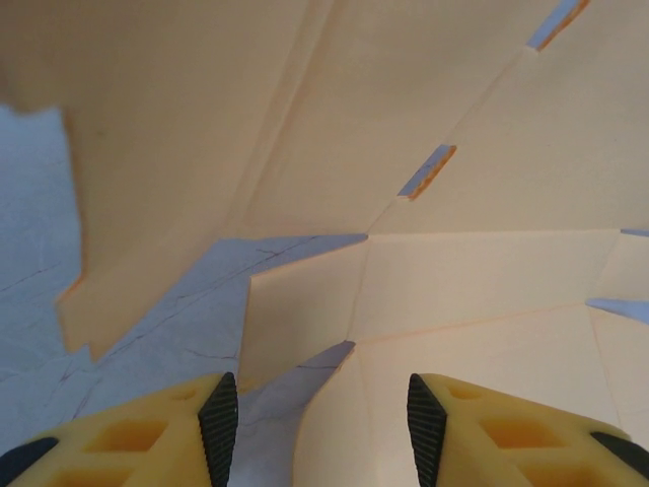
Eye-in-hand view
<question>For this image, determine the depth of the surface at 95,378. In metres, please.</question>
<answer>Depth: 0.119 m.</answer>
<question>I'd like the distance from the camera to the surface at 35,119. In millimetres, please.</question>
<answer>Around 131 mm.</answer>
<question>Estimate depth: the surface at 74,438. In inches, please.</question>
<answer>I'd estimate 2.4 in.</answer>
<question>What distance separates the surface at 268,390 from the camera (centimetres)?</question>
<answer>13.6 cm.</answer>
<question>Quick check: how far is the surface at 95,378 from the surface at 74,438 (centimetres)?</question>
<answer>The distance is about 6.5 cm.</answer>
